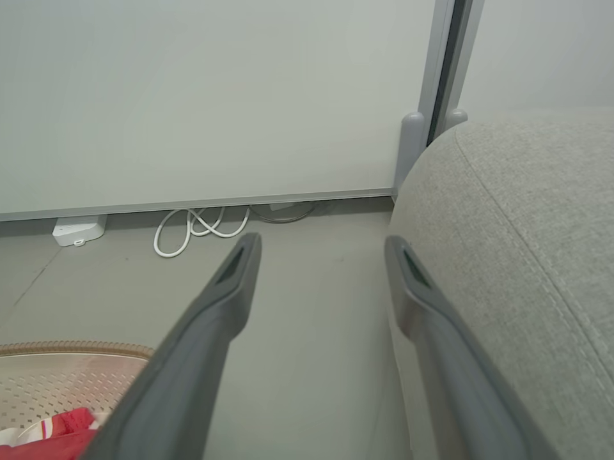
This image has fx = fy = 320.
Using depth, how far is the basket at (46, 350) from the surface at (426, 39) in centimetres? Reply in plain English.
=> About 64.6 centimetres apart.
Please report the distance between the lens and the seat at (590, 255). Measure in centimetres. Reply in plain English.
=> Roughly 14.5 centimetres from the viewpoint.
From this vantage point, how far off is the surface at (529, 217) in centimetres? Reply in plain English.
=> Estimated at 17.8 centimetres.
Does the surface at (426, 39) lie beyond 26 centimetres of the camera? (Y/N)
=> Y
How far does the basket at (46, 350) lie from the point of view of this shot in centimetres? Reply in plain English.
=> Roughly 34.1 centimetres from the viewpoint.
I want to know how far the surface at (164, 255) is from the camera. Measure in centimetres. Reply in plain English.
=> It's about 65.4 centimetres away.
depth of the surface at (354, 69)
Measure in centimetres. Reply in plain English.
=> The surface at (354, 69) sits about 49.5 centimetres away.
